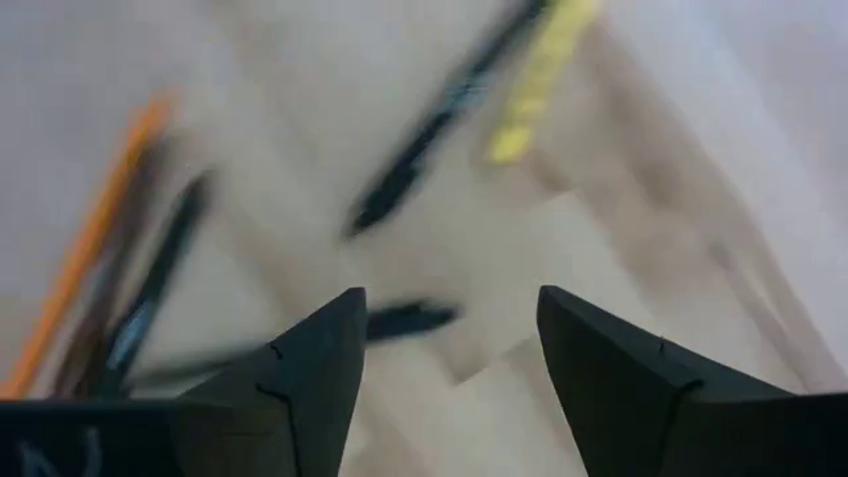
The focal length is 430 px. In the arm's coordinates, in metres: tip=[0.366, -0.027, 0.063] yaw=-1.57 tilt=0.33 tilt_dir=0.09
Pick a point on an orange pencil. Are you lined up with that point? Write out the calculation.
Orange pencil: at (84, 253)
Going straight down, the gripper lands at: (451, 276)
Offset right in the image ≈ -0.154 m
Offset up in the image ≈ 0.009 m
Image right, in the arm's axes = (cos(yaw), sin(yaw)) = (cos(-1.57), sin(-1.57)) = (0.001, -1.000)
Image up, in the arm's axes = (-sin(yaw), cos(yaw)) = (1.000, 0.001)
Move = offset right × image right + offset up × image up = -0.154 × (0.001, -1.000) + 0.009 × (1.000, 0.001) = (0.009, 0.154) m
Target = tip + move = (0.366, -0.027) + (0.009, 0.154) = (0.375, 0.127) m
Length of the move = √(0.009² + 0.154²) = 0.154 m
Lined up (within 0.02 m)? 0.154 ≥ 0.02, so no
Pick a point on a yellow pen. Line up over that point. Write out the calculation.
Yellow pen: at (520, 105)
Going straight down, the gripper lands at: (451, 276)
Offset right in the image ≈ 0.028 m
Offset up in the image ≈ 0.071 m
Image right, in the arm's axes = (cos(yaw), sin(yaw)) = (cos(-1.57), sin(-1.57)) = (0.001, -1.000)
Image up, in the arm's axes = (-sin(yaw), cos(yaw)) = (1.000, 0.001)
Move = offset right × image right + offset up × image up = 0.028 × (0.001, -1.000) + 0.071 × (1.000, 0.001) = (0.071, -0.028) m
Target = tip + move = (0.366, -0.027) + (0.071, -0.028) = (0.437, -0.055) m
Length of the move = √(0.071² + (-0.028)²) = 0.076 m
Lined up to begin with (within 0.02 m)? 0.076 ≥ 0.02, so no
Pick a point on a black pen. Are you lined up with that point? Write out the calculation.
Black pen: at (464, 92)
Going straight down, the gripper lands at: (451, 276)
Offset right in the image ≈ 0.005 m
Offset up in the image ≈ 0.076 m
Image right, in the arm's axes = (cos(yaw), sin(yaw)) = (cos(-1.57), sin(-1.57)) = (0.001, -1.000)
Image up, in the arm's axes = (-sin(yaw), cos(yaw)) = (1.000, 0.001)
Move = offset right × image right + offset up × image up = 0.005 × (0.001, -1.000) + 0.076 × (1.000, 0.001) = (0.076, -0.005) m
Target = tip + move = (0.366, -0.027) + (0.076, -0.005) = (0.442, -0.032) m
Length of the move = √(0.076² + (-0.005)²) = 0.076 m
Lined up (within 0.02 m)? 0.076 ≥ 0.02, so no
